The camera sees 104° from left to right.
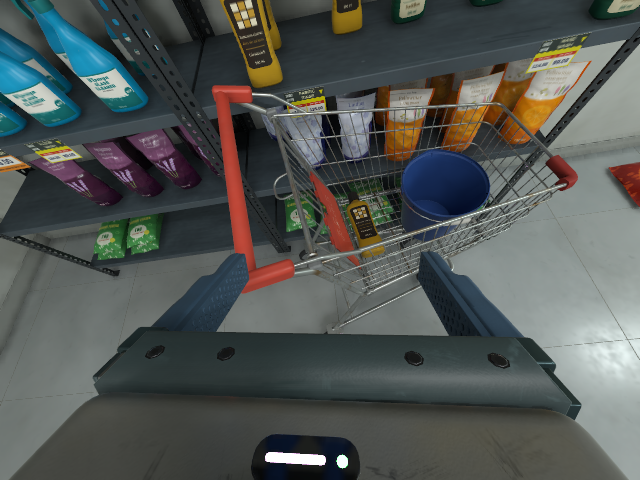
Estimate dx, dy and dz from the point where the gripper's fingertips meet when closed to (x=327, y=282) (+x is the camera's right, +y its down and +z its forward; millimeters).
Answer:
(33, 211, 1178)

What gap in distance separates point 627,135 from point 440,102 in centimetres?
130.8

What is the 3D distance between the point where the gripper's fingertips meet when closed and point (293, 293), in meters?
1.22

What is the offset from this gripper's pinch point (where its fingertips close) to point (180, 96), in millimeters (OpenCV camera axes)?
(-340, -360, 435)

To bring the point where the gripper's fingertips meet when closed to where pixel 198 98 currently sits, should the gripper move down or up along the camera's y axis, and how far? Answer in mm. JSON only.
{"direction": "up", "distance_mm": 384}

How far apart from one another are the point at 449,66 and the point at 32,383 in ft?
7.53

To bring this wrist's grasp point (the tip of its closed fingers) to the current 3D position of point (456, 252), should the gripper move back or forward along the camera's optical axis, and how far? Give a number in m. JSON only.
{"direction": "forward", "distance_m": 0.617}

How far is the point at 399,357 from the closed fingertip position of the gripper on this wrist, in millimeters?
99

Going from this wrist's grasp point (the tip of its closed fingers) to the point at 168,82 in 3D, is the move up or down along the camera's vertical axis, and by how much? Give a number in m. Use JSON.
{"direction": "up", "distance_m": 0.376}

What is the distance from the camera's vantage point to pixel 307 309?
1294 millimetres

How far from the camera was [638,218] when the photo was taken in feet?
4.14

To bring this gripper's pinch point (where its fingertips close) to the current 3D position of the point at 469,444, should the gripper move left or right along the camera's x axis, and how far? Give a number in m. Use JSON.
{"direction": "right", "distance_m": 0.020}

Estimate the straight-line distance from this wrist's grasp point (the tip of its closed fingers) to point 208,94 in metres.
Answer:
0.69

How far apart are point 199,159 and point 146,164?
0.23 metres

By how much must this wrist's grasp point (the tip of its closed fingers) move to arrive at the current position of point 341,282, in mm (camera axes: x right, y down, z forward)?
(40, 75, 381)

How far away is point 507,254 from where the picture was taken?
127.4cm

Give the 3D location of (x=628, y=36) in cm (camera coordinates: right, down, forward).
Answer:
(70.2, -46.3, 56.9)

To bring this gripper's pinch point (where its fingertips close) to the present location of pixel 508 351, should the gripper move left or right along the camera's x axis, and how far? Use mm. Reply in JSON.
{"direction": "right", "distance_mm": 42}

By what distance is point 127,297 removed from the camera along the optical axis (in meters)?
1.47

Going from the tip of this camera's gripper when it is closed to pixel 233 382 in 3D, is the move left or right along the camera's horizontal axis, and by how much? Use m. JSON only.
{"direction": "left", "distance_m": 0.028}
